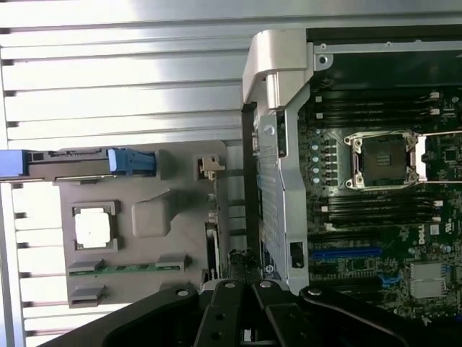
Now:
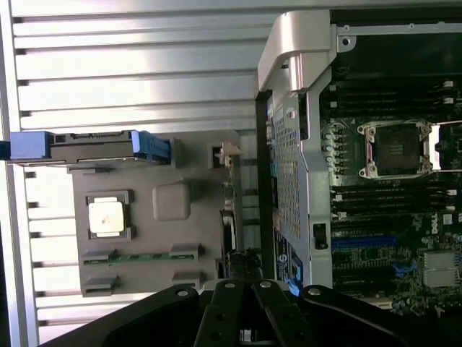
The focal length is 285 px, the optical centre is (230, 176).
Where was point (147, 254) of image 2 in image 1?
[134, 264]
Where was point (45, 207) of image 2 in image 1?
[32, 217]
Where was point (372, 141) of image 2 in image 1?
[358, 152]
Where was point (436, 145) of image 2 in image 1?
[422, 156]
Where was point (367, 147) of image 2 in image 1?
[353, 157]
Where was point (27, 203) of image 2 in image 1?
[15, 214]
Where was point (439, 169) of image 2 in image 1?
[425, 180]
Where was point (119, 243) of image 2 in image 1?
[106, 254]
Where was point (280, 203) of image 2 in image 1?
[264, 216]
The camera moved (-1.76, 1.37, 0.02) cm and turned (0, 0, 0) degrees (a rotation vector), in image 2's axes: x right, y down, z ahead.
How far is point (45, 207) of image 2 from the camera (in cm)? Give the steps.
In image 1: (32, 217)
Lens distortion: small
Without the rotation = (32, 217) rotated by (0, 0, 0) degrees = (32, 217)
Shift in x = 32 - 45 = -13 px
Pixels from centre = 32 - 230 = -198 px
Depth = (focal length · move right - pixels from centre · move ahead) / shift = (285 · (-1.76) - (-198) · 0.02) / (-13) = (-501.6 - (-3.96)) / (-13) = -497.64 / (-13) = 38.3 cm
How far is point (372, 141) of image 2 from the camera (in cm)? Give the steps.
In image 1: (358, 152)
Lens distortion: small
Without the rotation = (358, 152) rotated by (0, 0, 0) degrees = (358, 152)
Shift in x = 358 - 372 = -14 px
Pixels from centre = 358 - 230 = 128 px
Depth = (focal length · move right - pixels from centre · move ahead) / shift = (285 · (-1.76) - 128 · 0.02) / (-14) = (-501.6 - 2.56) / (-14) = -504.16 / (-14) = 36.0 cm
